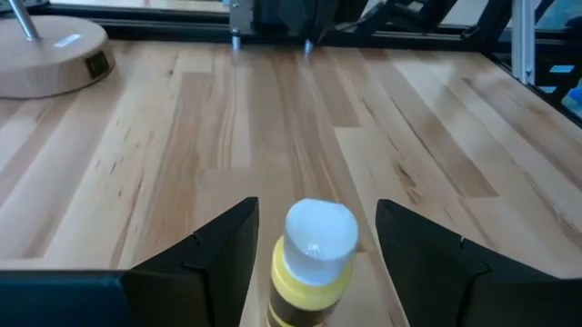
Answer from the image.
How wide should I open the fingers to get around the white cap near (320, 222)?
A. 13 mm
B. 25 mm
B.
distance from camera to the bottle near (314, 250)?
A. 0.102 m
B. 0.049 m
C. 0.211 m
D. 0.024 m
A.
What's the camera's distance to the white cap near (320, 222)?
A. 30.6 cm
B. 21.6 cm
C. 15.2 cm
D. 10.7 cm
D.
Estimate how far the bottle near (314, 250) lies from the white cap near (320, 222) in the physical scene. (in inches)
0.4 in
